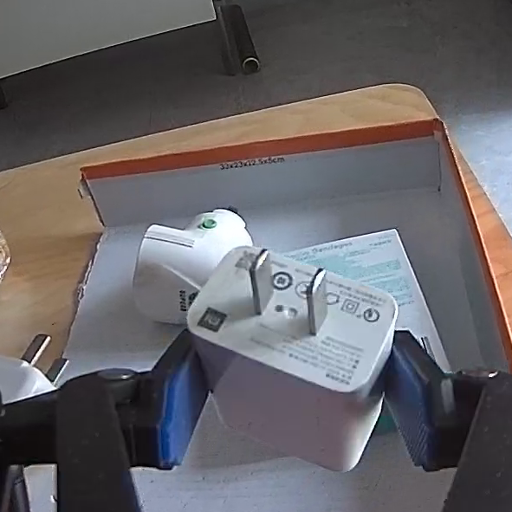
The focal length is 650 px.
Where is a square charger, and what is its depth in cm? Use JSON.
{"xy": [301, 356], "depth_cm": 11.3}
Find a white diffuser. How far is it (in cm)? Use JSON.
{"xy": [187, 268], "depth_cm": 30.6}
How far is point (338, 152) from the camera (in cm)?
38.0
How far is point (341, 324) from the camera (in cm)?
11.6
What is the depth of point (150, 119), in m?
1.327
